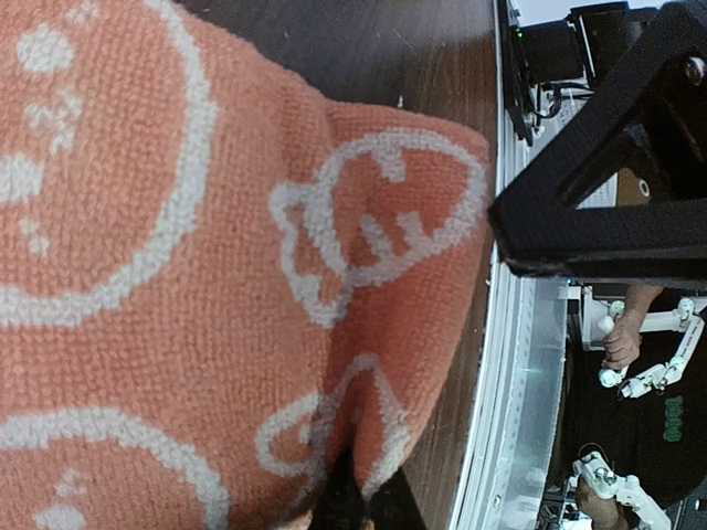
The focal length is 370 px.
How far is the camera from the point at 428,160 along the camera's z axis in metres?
0.081

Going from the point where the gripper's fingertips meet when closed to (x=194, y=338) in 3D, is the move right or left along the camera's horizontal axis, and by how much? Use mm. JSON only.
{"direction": "left", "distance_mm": 26}

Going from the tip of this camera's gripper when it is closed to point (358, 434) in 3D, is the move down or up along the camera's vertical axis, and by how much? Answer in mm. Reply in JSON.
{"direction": "up", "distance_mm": 18}

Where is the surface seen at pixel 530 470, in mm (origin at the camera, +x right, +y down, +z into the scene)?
(204, 236, 379)

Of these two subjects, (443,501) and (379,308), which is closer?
(379,308)

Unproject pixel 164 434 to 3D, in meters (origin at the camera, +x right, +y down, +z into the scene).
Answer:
(-0.029, 0.023, 0.046)

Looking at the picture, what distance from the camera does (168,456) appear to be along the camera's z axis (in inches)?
1.80

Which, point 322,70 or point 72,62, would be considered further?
point 322,70

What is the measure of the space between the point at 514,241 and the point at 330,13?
3.45 inches

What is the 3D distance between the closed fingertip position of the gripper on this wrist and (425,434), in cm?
5.7

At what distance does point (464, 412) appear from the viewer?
179 millimetres

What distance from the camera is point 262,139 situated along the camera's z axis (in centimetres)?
6.1

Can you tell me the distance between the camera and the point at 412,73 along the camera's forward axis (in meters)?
0.138

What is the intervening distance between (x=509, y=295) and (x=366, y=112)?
0.201 metres

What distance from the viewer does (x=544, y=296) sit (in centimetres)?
37.5

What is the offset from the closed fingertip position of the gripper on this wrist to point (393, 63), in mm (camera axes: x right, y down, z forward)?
(11, -134, 32)

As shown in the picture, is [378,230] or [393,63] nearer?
[378,230]

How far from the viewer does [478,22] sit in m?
0.236

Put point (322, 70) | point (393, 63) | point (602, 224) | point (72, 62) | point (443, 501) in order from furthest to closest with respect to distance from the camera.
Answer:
1. point (443, 501)
2. point (393, 63)
3. point (322, 70)
4. point (602, 224)
5. point (72, 62)

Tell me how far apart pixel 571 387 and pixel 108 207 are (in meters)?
1.085

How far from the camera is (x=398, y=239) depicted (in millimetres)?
80

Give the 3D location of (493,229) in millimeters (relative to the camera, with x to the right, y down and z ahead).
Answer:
(30, -11, 81)

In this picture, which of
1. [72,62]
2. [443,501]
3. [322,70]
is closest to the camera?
[72,62]

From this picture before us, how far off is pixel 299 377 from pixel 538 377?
14.48 inches

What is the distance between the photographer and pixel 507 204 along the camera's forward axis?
0.079 metres

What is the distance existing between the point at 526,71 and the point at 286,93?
0.329m
